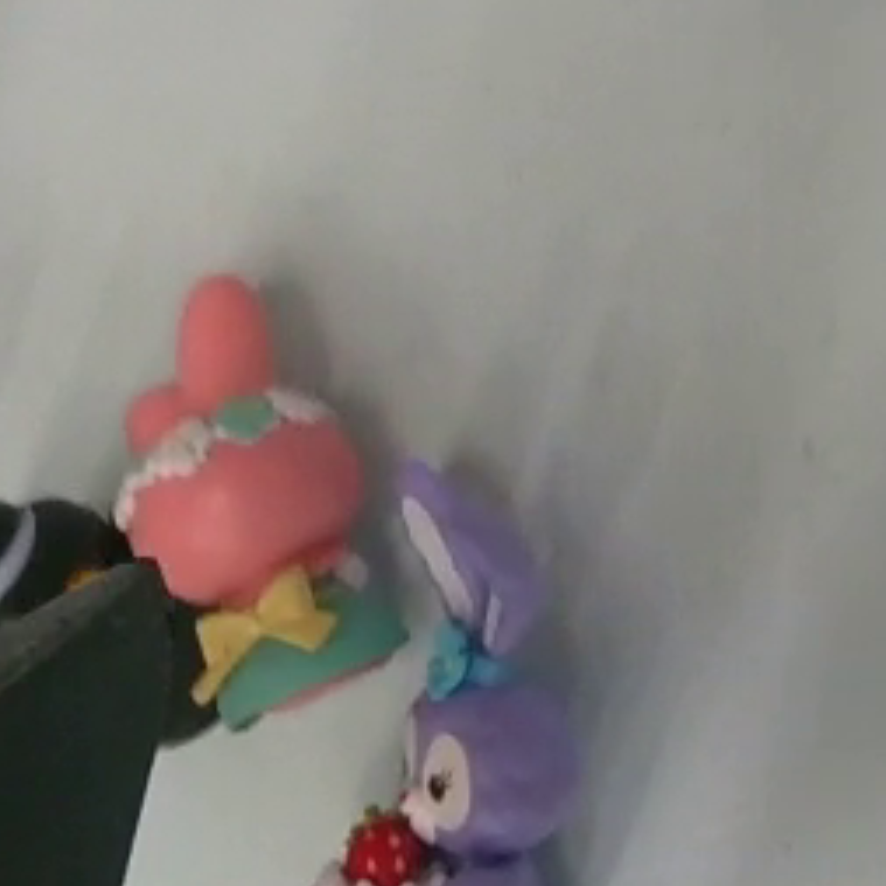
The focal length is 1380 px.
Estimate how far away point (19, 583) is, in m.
0.226
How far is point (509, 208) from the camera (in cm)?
26.3
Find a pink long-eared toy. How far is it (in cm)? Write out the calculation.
Location: (239, 492)
Edge pixels: (120, 520), (309, 400)
Size in the image = √((309 − 120)² + (520 − 400)²) = 224 px
Actual size ≈ 3.9 cm
Distance from the camera = focal length × actual size ÷ size in the image = 1380 × 3.9 ÷ 224 = 24.0 cm
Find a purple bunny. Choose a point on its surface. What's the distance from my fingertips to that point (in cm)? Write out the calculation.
Where the fingertips would meet: pixel (543, 595), depth ≈ 14.9 cm
Purple bunny: pixel (488, 737), depth ≈ 22.5 cm
Ahead = object depth − fingertip depth = 22.5 − 14.9 = 7.6 cm
Right of the fingertips ≈ -1.0 cm
Down from the fingertips ≈ 3.2 cm
Straight-line distance = √(ahead² + right² + down²) = √(7.6² + (-1.0)² + 3.2²) = 8.3 cm
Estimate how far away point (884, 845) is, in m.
0.237
